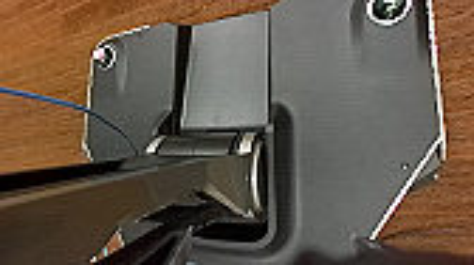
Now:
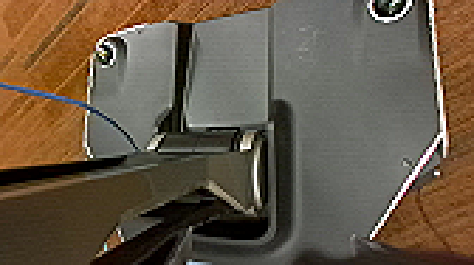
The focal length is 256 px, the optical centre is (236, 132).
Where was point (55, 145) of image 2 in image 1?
[54, 147]
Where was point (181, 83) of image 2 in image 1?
[181, 85]
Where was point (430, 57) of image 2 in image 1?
[429, 63]
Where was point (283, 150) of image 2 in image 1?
[283, 153]
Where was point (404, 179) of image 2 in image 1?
[404, 181]
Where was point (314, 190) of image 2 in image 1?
[314, 193]
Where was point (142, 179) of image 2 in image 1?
[141, 184]
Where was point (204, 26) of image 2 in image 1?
[204, 29]
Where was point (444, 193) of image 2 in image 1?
[443, 195]
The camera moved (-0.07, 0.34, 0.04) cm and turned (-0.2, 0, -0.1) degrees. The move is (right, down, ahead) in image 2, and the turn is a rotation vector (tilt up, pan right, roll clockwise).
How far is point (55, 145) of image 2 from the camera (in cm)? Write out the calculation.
Match in image 1: (54, 147)
Lens distortion: small
Without the rotation = (54, 147) rotated by (0.2, 0, 0.1) degrees = (54, 146)
Parallax in x = 54 − 55 = -1 px, too small to triangulate
Depth by eye ≈ 102.3 cm
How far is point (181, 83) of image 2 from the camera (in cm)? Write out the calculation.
Match in image 1: (181, 85)
Lens distortion: small
Without the rotation = (181, 85) rotated by (0.2, 0, 0.1) degrees = (181, 84)
Parallax in y = 84 − 83 = 1 px, too small to triangulate
Depth by eye ≈ 50.6 cm
